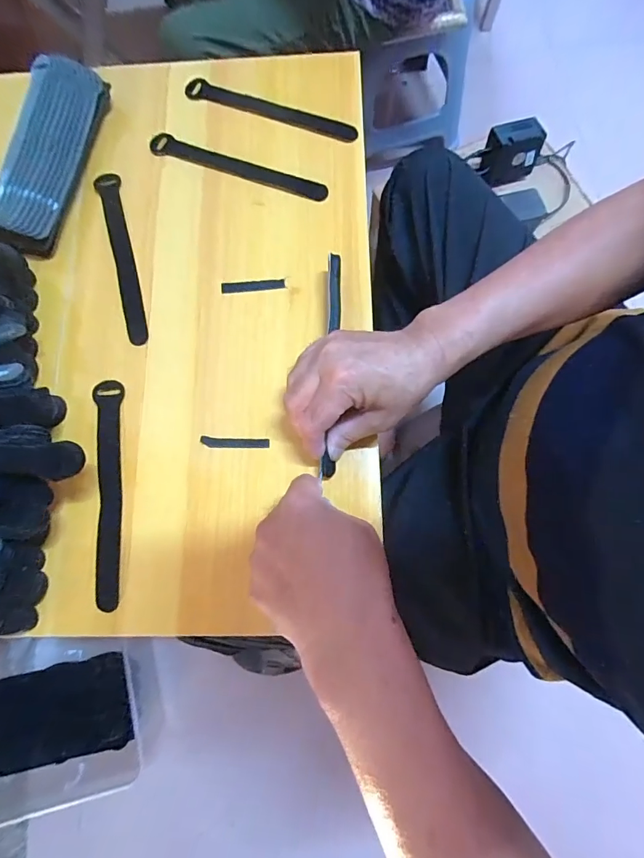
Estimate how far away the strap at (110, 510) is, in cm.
37.6
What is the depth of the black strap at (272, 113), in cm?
46.9
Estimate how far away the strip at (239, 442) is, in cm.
37.9
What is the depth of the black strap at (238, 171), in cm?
44.8
